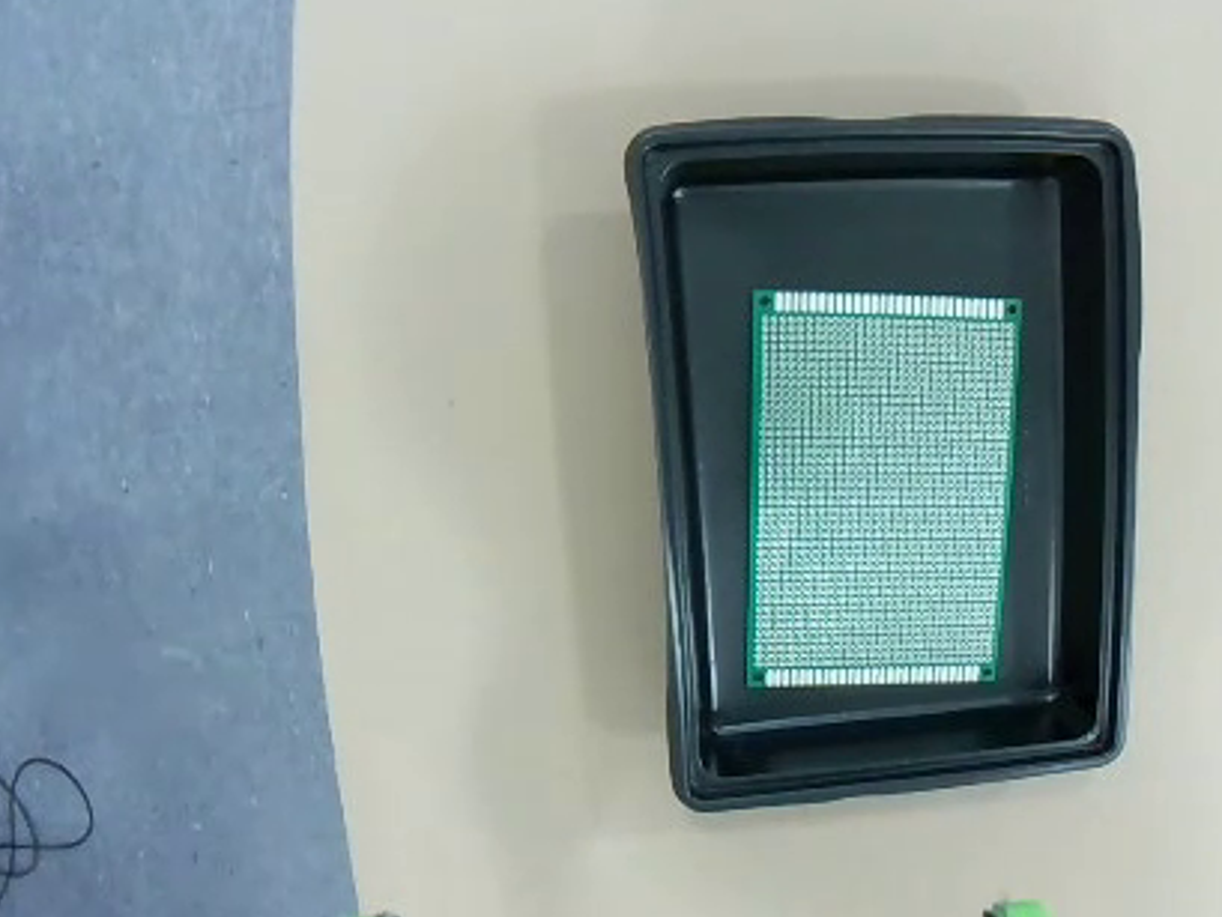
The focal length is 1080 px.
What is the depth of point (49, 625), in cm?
119.1
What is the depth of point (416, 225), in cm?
28.5
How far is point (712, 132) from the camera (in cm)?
25.4
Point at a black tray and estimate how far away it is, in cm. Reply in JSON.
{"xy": [915, 207], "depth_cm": 29.0}
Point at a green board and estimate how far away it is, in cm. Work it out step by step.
Location: (882, 392)
Edge pixels: (880, 684), (887, 293)
Apparent size = √((887 − 880)² + (684 − 293)²) = 391 px
True size ≈ 11.9 cm
Depth = focal length × true size / apparent size = 1080 × 11.9 / 391 = 32.9 cm
